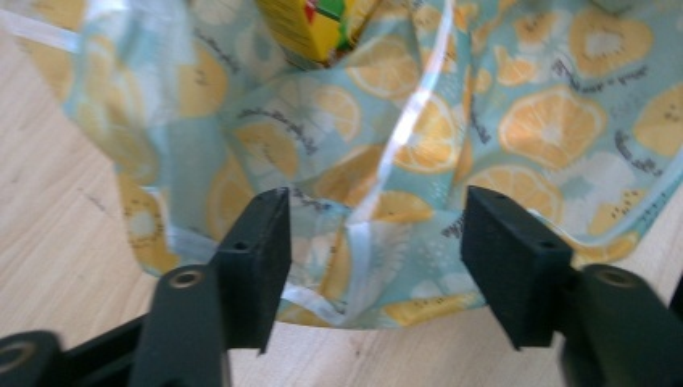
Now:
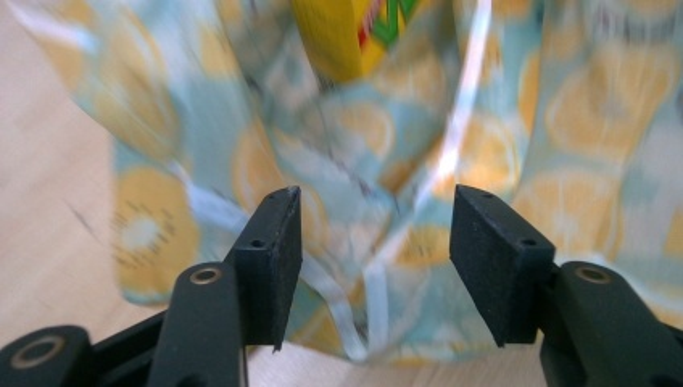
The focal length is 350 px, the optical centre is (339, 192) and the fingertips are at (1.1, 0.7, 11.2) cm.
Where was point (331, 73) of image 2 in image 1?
[293, 47]
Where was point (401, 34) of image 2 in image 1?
[349, 10]
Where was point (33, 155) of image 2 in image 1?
[40, 153]
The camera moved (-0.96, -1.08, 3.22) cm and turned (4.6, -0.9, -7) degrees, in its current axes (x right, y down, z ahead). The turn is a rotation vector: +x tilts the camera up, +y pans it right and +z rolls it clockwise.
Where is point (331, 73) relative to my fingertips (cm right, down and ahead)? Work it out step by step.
Match in image 1: (293, 47)
Lens distortion: small
Corrected for the turn = (293, 47) rotated by (-4.6, 0.9, 7) degrees = (316, 75)
Disparity in x = 316 - 331 = -15 px
Pixels from centre = 316 - 339 = -23 px
Depth = (focal length * move right - pixels from centre * move ahead) / disparity = (350 * (-0.96) - (-23) * 3.22) / (-15) = (-336 - (-74.06)) / (-15) = -261.94 / (-15) = 17.5 cm
Right of the camera = (x - centre x) * depth / focal length = (331 - 339) * 17.5 / 350 = -0.4 cm
Down from the camera = (y - centre y) * depth / focal length = (73 - 192) * 17.5 / 350 = -6.0 cm
Offset = (right, down, depth) - fingertips = (-0.4, -6.0, 17.5) - (1.1, 0.7, 11.2) = (-1.5, -6.7, 6.3) cm
Between the fingers? no
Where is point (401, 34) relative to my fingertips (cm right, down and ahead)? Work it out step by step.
Match in image 1: (349, 10)
Lens distortion: small
Corrected for the turn = (349, 10) rotated by (-4.6, 0.9, 7) degrees = (374, 47)
Disparity in x = 374 - 401 = -27 px
Pixels from centre = 374 - 339 = 35 px
Depth = (focal length * move right - pixels from centre * move ahead) / disparity = (350 * (-0.96) - 35 * 3.22) / (-27) = (-336 - 112.7) / (-27) = -448.7 / (-27) = 16.6 cm
Right of the camera = (x - centre x) * depth / focal length = (401 - 339) * 16.6 / 350 = 2.9 cm
Down from the camera = (y - centre y) * depth / focal length = (34 - 192) * 16.6 / 350 = -7.5 cm
Offset = (right, down, depth) - fingertips = (2.9, -7.5, 16.6) - (1.1, 0.7, 11.2) = (1.8, -8.2, 5.4) cm
Between the fingers? no
